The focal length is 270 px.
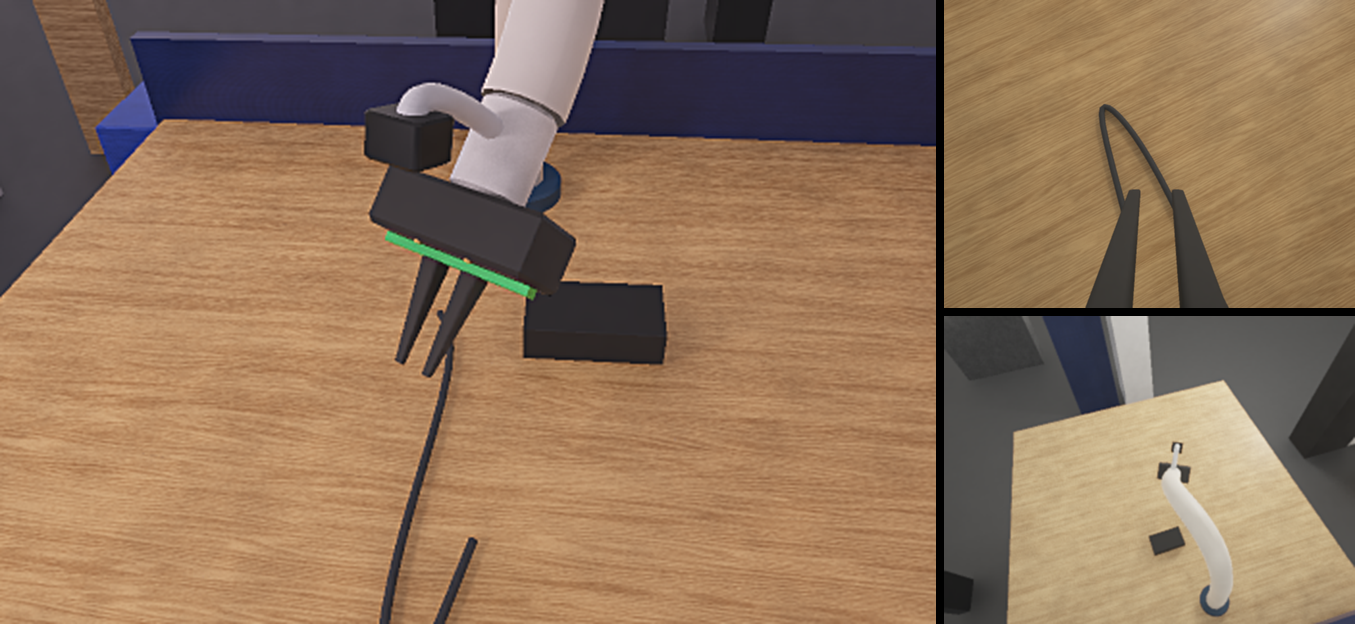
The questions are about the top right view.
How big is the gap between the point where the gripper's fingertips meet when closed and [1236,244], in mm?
166

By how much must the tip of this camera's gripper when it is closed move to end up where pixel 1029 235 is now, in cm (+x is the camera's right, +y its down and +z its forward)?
(-12.1, 6.3, 14.0)

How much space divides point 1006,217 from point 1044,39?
0.694 ft

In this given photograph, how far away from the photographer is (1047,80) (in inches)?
12.15

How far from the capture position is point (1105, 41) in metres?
0.319

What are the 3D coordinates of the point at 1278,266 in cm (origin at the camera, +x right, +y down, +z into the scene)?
(11.9, 10.4, 24.5)

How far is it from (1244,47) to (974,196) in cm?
33.8

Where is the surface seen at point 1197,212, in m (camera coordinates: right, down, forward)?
(0.048, 0.058, 0.261)

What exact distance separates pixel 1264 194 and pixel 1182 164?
0.284 ft

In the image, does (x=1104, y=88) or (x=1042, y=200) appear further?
(x=1104, y=88)

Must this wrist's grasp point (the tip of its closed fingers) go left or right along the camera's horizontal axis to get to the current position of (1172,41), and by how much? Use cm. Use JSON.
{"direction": "right", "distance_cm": 2.4}

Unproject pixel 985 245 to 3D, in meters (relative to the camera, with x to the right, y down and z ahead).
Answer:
(-0.161, 0.090, 0.262)

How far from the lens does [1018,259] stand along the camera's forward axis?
0.257m

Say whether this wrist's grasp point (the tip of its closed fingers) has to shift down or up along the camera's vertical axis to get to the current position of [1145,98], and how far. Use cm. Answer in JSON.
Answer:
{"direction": "up", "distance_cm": 8.0}

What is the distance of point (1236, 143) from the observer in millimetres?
278

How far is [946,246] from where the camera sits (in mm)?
263

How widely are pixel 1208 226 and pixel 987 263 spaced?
217 mm

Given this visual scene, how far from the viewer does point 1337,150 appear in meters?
0.271

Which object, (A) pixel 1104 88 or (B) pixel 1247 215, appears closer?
(B) pixel 1247 215

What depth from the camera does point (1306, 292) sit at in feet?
0.783

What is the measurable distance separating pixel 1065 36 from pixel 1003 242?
0.796ft

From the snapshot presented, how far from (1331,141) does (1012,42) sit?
379 mm

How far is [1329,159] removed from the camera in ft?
0.884

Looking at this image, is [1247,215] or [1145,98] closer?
[1247,215]

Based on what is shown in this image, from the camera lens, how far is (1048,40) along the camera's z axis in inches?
12.73
